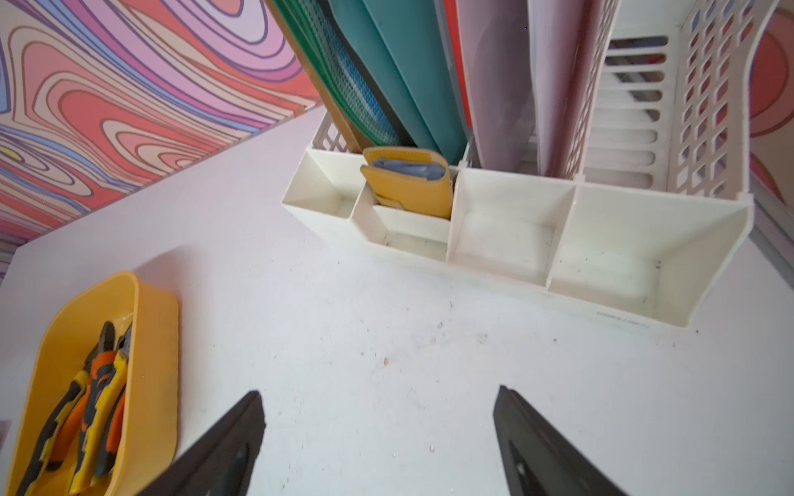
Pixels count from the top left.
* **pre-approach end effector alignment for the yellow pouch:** 15 mm right, 35 mm up
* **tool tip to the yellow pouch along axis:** 150 mm
